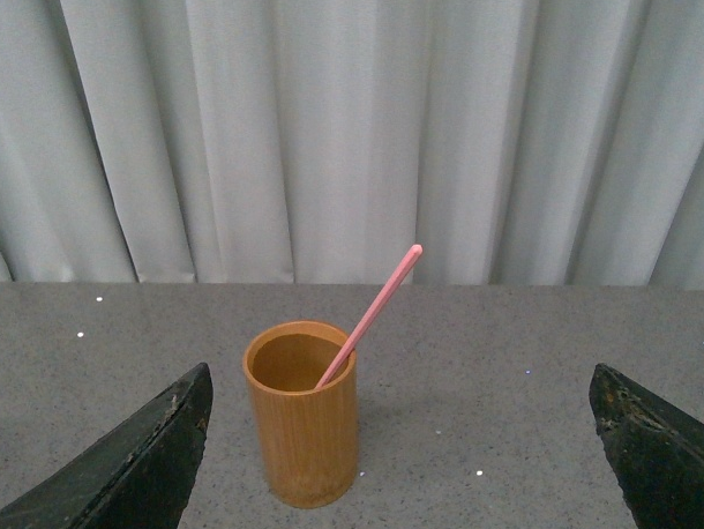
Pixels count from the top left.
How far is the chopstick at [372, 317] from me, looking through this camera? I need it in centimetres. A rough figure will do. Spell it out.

thirty-one centimetres

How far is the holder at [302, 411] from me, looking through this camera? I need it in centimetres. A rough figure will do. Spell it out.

thirty-one centimetres

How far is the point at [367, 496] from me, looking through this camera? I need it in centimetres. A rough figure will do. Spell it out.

thirty-seven centimetres

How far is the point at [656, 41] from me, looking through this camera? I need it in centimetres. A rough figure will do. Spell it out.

fifty-two centimetres

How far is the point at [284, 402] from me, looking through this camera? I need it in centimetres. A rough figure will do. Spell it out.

thirty centimetres

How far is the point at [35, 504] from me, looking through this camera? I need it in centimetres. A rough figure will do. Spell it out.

six centimetres

